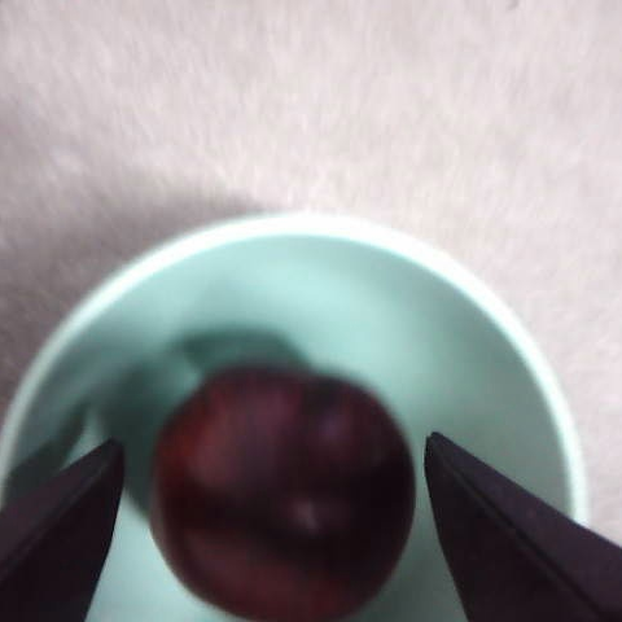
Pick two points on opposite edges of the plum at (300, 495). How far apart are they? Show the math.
Real size ≈ 5.7 cm
Opposite edges: (153, 488), (413, 502)
Size in the image = sqrt((413 - 153)^2 + (502 - 488)^2) = 260 px
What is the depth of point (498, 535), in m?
0.089
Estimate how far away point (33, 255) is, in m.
0.172
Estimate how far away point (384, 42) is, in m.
0.194
